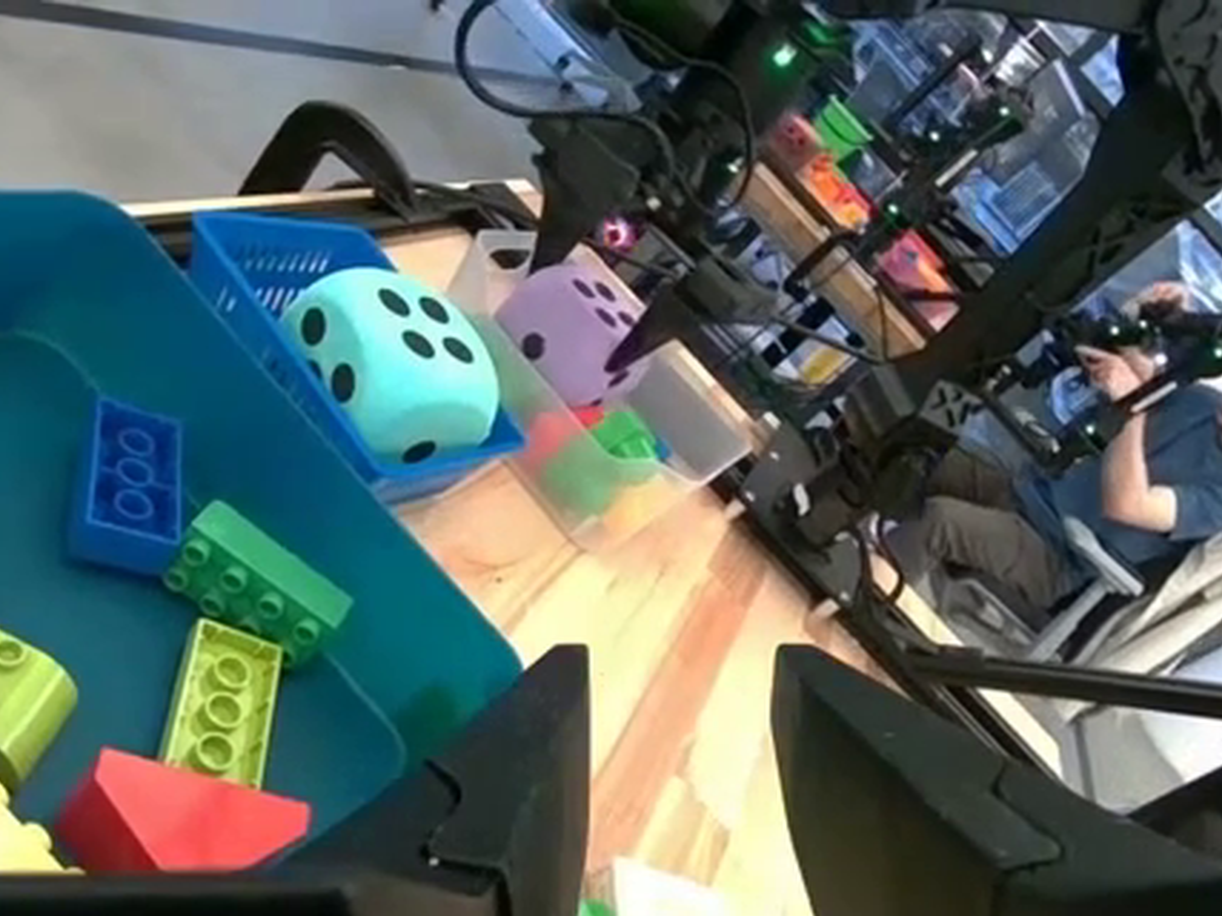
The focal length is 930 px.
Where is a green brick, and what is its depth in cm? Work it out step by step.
Location: (238, 573)
Edges: (187, 539), (323, 639)
Span in pixels = √((323 − 187)² + (639 − 539)²) = 169 px
Real span ≈ 6.0 cm
Distance from the camera = focal length × real span / span in pixels = 930 × 6.0 / 169 = 33.0 cm
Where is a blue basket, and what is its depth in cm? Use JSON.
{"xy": [264, 259], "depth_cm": 44.5}
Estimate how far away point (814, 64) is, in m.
0.494
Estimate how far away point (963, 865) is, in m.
0.063
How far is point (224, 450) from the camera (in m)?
0.364
